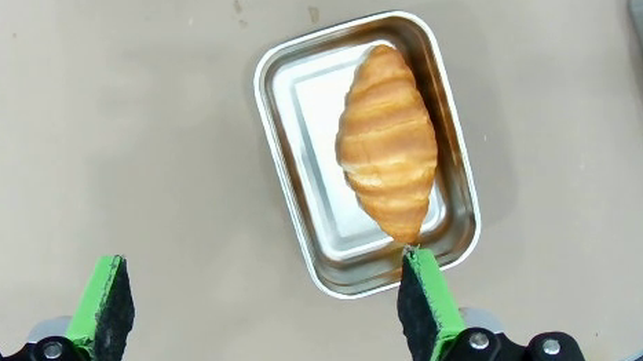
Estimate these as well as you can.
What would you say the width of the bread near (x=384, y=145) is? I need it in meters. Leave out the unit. 0.072
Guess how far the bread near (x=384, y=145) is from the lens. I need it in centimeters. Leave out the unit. 33.1
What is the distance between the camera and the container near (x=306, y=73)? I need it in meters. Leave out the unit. 0.368
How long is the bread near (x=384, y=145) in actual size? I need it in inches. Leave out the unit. 4.5
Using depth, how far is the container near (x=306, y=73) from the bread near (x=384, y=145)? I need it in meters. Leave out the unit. 0.081
